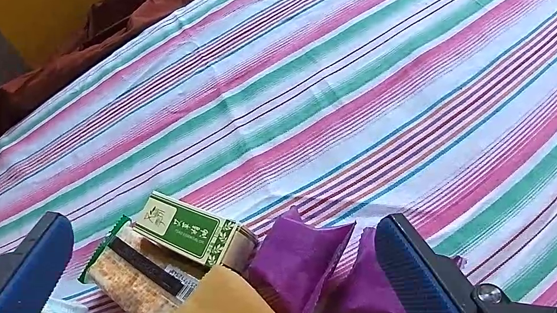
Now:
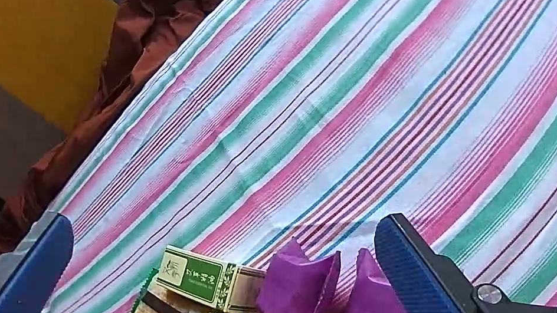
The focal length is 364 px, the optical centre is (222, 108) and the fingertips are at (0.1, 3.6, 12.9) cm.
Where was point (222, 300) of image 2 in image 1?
[213, 256]
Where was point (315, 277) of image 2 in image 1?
[327, 242]
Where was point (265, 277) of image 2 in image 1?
[265, 239]
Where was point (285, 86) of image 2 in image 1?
[302, 63]
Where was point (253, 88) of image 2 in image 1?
[267, 57]
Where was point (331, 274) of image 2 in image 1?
[345, 243]
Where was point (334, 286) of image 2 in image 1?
[340, 256]
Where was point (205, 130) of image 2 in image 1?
[207, 86]
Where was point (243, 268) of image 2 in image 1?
[241, 227]
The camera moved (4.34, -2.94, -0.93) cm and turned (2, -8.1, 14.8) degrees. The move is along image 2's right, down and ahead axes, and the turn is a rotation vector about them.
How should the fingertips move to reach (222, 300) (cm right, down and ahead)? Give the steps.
In image 1: (213, 256)
Lens distortion: noticeable, but triangulation still works here
With the camera's turn undone = (213, 256) rotated by (-2, 8.1, -14.8) degrees = (305, 264)
Parallax in x = 305 - 222 = 83 px
Pixels from centre = 305 - 222 = 83 px
Depth = (focal length * move right - pixels from centre * move ahead) / parallax = (364 * 4.34 - 83 * (-0.93)) / 83 = (1579.76 - (-77.19)) / 83 = 1656.95 / 83 = 20.0 cm
Right of the camera: about 0.0 cm
Down from the camera: about 11.7 cm
Offset = (right, down, depth) - fingertips = (0.0, 11.7, 20.0) - (0.1, 3.6, 12.9) = (-0.1, 8.1, 7.1) cm
Between the fingers? no
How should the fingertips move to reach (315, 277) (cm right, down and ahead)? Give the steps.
In image 1: (327, 242)
Lens distortion: noticeable, but triangulation still works here
With the camera's turn undone = (327, 242) rotated by (-2, 8.1, -14.8) degrees = (422, 224)
Parallax in x = 422 - 315 = 107 px
Pixels from centre = 422 - 222 = 200 px
Depth = (focal length * move right - pixels from centre * move ahead) / parallax = (364 * 4.34 - 200 * (-0.93)) / 107 = (1579.76 - (-186)) / 107 = 1765.76 / 107 = 16.5 cm
Right of the camera: about 4.7 cm
Down from the camera: about 8.5 cm
Offset = (right, down, depth) - fingertips = (4.7, 8.5, 16.5) - (0.1, 3.6, 12.9) = (4.6, 4.9, 3.6) cm
Between the fingers? no
